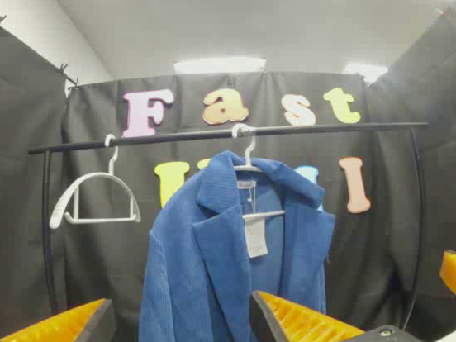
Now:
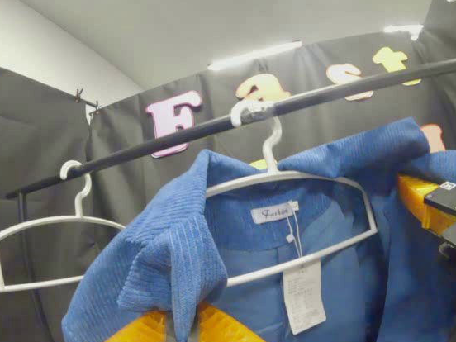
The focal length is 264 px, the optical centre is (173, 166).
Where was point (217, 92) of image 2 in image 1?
[188, 95]
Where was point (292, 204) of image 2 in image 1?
[253, 182]
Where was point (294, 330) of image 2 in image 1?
[250, 254]
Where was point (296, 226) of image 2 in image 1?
[253, 194]
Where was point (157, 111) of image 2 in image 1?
[133, 99]
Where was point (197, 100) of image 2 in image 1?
[170, 98]
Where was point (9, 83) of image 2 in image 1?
[10, 47]
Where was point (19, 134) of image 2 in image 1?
[10, 97]
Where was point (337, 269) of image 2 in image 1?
[273, 228]
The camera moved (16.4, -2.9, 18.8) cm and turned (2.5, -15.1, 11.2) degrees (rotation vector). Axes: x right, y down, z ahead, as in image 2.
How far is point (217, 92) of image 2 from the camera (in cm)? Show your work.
Match in image 1: (188, 95)
Lens distortion: too large to triangulate
Depth by eye ≈ 117.4 cm
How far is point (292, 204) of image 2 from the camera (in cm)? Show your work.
Match in image 1: (253, 182)
Lens distortion: too large to triangulate
Depth by eye ≈ 25.0 cm
